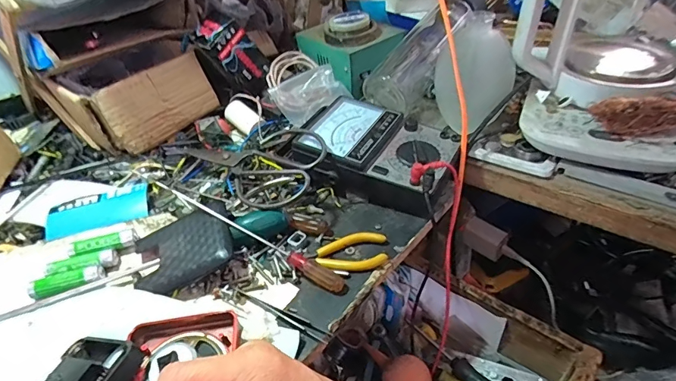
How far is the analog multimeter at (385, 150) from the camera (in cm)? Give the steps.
Opposite edges: (297, 137), (445, 185)
Real span ~ 17.6 cm
Apparent span = sqrt((445 - 297)**2 + (185 - 137)**2) = 156 px
Focal length ~ 430 px
Distance = focal length * real span / apparent span = 430 * 17.6 / 156 = 48.5 cm
